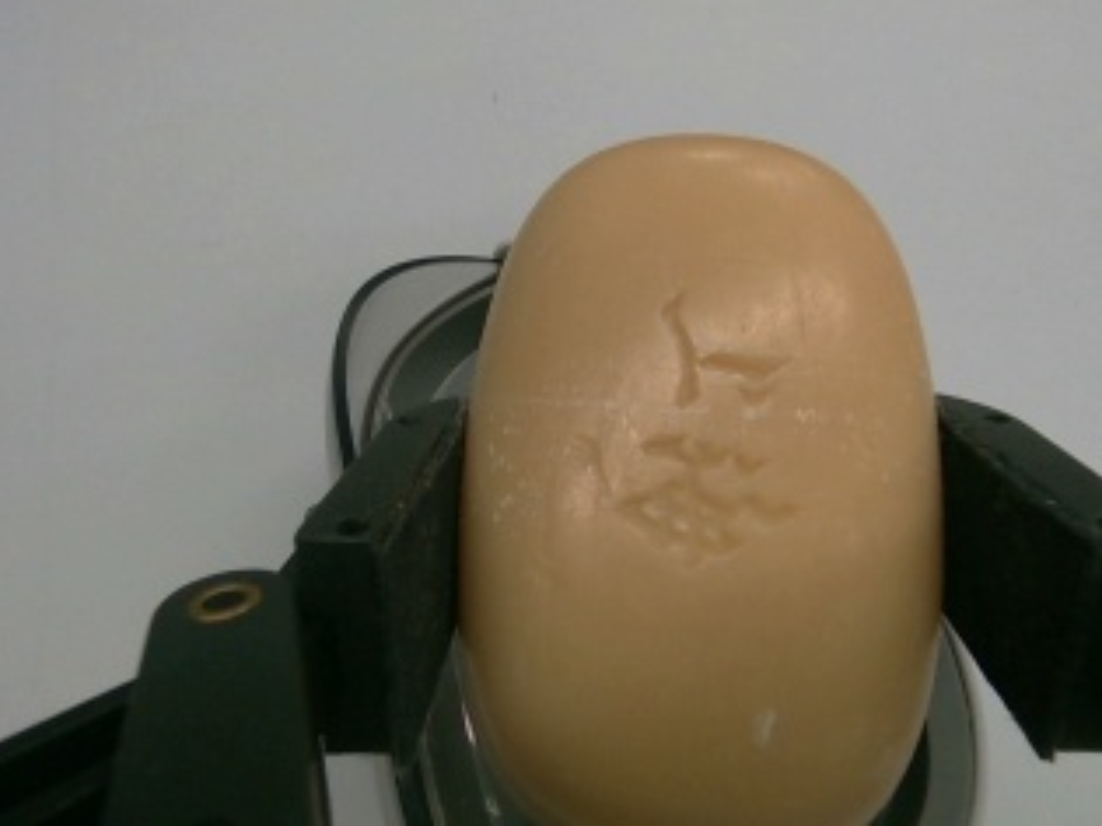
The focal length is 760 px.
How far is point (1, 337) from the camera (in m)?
0.19
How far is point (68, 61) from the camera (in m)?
0.24
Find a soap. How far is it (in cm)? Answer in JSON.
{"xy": [701, 540], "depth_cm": 7.6}
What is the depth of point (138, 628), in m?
0.15
